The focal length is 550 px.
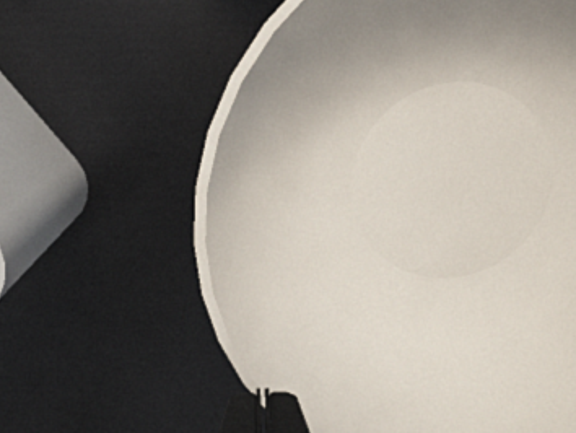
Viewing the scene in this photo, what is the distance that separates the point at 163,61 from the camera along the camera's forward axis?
0.184m

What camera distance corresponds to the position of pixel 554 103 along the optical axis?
0.635 feet

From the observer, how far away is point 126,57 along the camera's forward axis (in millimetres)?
183

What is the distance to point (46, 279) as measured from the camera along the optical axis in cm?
20.7

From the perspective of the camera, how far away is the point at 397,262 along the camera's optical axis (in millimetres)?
210

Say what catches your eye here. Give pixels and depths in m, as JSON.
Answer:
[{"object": "bowl", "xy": [505, 188], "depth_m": 0.204}]

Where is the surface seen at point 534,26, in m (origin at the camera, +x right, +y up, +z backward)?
(0.079, 0.062, -0.177)

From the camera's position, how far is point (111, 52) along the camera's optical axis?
182 mm

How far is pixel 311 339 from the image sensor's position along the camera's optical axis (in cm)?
19.2

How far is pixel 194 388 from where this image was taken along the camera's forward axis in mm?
226
